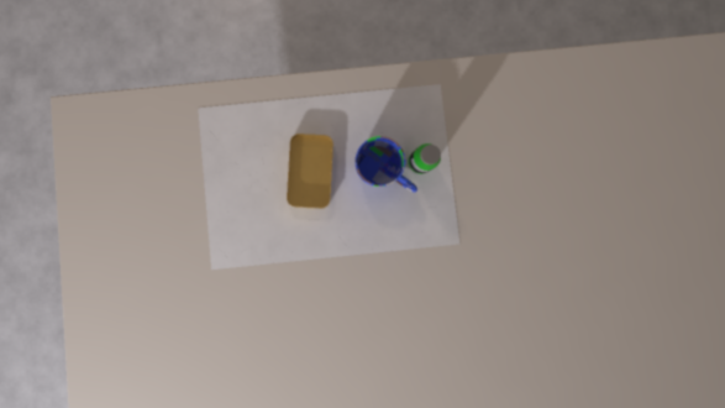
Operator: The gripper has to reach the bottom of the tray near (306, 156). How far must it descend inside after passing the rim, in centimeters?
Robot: 2.0
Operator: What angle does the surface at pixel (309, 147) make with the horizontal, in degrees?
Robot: 0
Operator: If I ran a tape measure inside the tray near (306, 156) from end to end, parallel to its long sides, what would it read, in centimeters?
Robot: 11.9
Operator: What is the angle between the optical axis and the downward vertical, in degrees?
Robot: 4
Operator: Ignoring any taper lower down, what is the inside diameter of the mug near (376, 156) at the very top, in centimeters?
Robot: 7.6
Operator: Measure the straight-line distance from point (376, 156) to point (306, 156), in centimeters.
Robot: 11.7
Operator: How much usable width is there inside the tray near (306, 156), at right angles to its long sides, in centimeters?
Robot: 6.9
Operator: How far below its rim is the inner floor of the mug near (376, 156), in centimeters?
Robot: 6.2
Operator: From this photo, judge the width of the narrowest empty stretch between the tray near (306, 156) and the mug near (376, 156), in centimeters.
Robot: 3.9
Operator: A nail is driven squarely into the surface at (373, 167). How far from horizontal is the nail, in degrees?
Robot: 90
